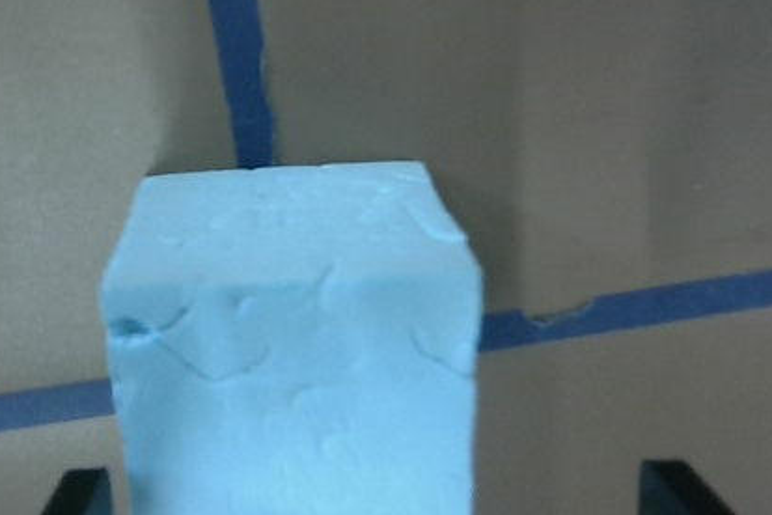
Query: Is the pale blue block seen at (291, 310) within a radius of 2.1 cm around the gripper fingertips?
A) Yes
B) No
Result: B) No
